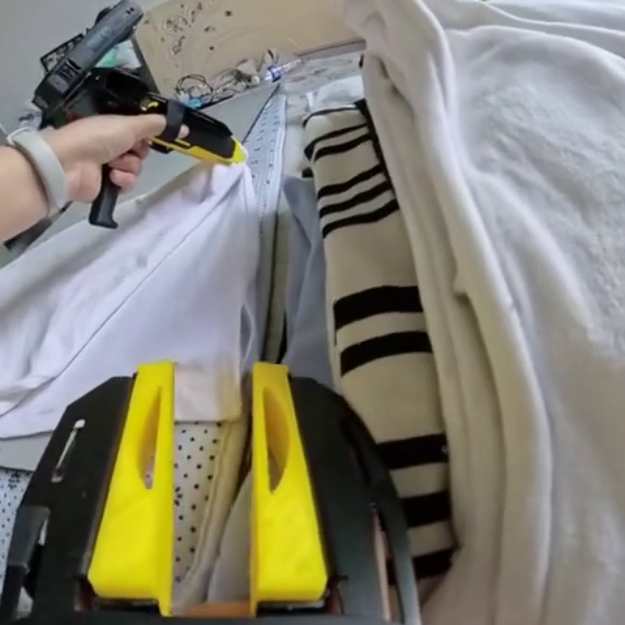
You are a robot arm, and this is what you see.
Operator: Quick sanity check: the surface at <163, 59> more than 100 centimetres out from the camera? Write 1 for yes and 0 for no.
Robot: 1
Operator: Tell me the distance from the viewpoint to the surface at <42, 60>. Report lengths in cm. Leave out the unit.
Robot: 179.6
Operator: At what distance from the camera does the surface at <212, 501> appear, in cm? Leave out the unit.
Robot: 15.9
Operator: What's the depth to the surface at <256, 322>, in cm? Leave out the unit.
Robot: 24.9
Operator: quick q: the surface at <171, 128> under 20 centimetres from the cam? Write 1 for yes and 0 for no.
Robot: 0
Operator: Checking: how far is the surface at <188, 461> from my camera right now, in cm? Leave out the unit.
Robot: 17.8
